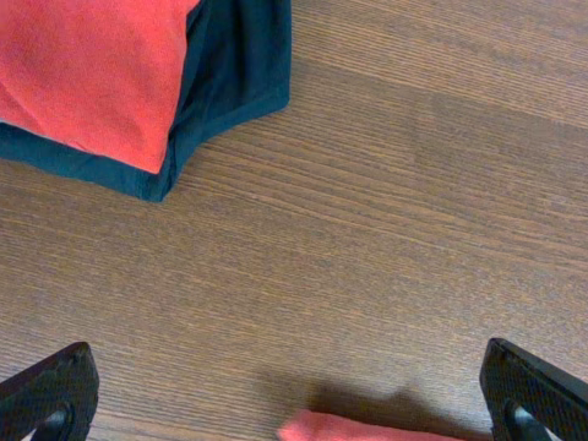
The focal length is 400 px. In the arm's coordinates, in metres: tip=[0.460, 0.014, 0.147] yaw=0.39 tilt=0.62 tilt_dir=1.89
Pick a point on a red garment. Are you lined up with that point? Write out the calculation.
Red garment: at (64, 65)
Where the gripper would land if lowered vertically: (278, 314)
Error right in the image ≈ -0.090 m
Error up in the image ≈ 0.105 m
Image right, in the arm's axes = (cos(yaw), sin(yaw)) = (cos(0.39), sin(0.39)) = (0.925, 0.380)
Image up, in the arm's axes = (-sin(yaw), cos(yaw)) = (-0.380, 0.925)
Move = error right · image right + error up · image up = -0.090 · (0.925, 0.380) + 0.105 · (-0.380, 0.925) = (-0.123, 0.063) m
New position = tip + move = (0.460, 0.014) + (-0.123, 0.063) = (0.337, 0.077) m
Distance to move = √((-0.123)² + 0.063²) = 0.138 m
Lined up (within 0.02 m)? 0.138 ≥ 0.02, so no
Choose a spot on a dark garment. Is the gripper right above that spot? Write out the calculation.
Dark garment: at (238, 55)
Where the gripper would land if lowered vertically: (278, 314)
Error right in the image ≈ -0.028 m
Error up in the image ≈ 0.162 m
Image right, in the arm's axes = (cos(yaw), sin(yaw)) = (cos(0.39), sin(0.39)) = (0.925, 0.380)
Image up, in the arm's axes = (-sin(yaw), cos(yaw)) = (-0.380, 0.925)
Move = error right · image right + error up · image up = -0.028 · (0.925, 0.380) + 0.162 · (-0.380, 0.925) = (-0.087, 0.139) m
New position = tip + move = (0.460, 0.014) + (-0.087, 0.139) = (0.373, 0.153) m
Distance to move = √((-0.087)² + 0.139²) = 0.164 m
Lined up (within 0.02 m)? 0.164 ≥ 0.02, so no
